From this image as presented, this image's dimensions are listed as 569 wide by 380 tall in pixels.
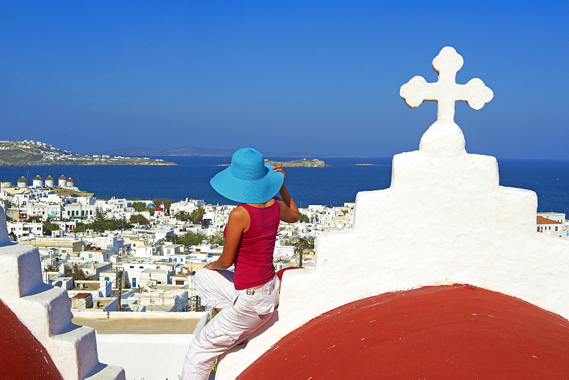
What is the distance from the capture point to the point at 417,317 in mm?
2410

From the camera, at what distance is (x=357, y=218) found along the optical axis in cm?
262

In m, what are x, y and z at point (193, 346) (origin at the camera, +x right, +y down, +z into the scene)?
(-0.47, 0.80, 2.68)

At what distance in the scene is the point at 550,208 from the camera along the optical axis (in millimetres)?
66938

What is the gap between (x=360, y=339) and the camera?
2.37 meters

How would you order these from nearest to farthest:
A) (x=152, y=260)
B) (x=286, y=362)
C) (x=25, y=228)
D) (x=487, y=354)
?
1. (x=487, y=354)
2. (x=286, y=362)
3. (x=152, y=260)
4. (x=25, y=228)

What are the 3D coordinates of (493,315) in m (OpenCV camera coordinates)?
(0.95, 0.57, 2.37)

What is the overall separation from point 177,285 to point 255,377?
22501mm

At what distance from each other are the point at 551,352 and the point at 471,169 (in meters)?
0.91

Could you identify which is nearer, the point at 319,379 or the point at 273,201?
the point at 319,379

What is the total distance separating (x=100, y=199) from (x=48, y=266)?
51026 mm

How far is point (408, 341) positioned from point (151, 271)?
84.2ft

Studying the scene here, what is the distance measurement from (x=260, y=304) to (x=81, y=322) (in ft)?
22.9

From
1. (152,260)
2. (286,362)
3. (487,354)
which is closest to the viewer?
(487,354)

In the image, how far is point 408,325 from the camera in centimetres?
236

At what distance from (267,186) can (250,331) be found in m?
0.74

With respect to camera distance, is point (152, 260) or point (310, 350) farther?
point (152, 260)

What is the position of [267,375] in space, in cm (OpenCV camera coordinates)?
(-8, 87, 245)

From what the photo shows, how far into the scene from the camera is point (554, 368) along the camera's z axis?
6.58 feet

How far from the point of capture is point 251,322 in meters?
2.61

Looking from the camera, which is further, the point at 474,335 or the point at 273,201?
the point at 273,201

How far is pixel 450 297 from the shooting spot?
2555 mm

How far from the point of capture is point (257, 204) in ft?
8.44
